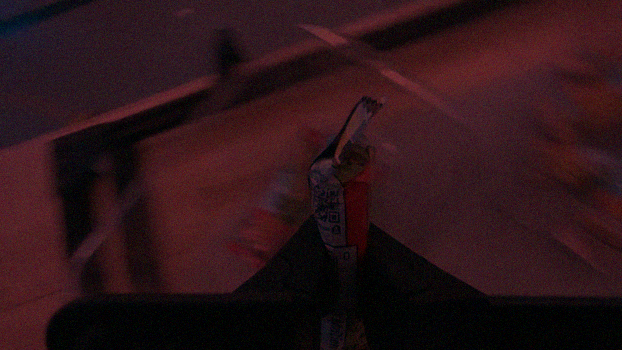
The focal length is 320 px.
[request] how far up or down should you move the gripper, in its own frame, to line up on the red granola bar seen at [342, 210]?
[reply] up by 2.3 centimetres
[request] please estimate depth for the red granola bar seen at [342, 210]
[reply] 7.4 centimetres
